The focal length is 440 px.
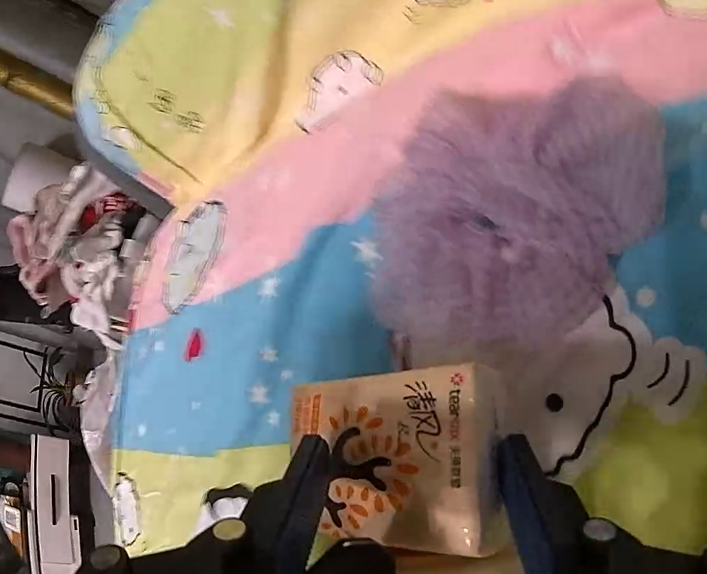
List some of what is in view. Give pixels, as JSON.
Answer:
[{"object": "purple mesh bath pouf", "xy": [522, 200]}]

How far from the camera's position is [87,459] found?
1769 mm

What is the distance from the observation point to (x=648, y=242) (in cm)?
12.6

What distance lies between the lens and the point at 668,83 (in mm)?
135

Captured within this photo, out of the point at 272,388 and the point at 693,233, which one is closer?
the point at 693,233

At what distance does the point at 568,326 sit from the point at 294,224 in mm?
194

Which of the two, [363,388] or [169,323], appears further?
[169,323]

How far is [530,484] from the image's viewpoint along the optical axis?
3.13 inches

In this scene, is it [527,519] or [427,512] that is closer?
[527,519]

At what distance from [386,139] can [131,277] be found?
1.457 feet

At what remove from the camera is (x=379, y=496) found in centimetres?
10.7

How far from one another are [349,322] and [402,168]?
80 millimetres

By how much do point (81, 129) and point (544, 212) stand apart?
49.2 centimetres

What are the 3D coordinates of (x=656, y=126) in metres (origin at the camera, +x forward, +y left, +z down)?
(0.100, -0.086, -0.051)

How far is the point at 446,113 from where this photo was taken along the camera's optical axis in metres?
0.160

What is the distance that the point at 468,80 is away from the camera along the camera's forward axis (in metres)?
0.220

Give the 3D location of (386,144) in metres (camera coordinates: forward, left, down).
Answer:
(0.245, -0.017, -0.083)

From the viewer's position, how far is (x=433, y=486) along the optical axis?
0.097 meters
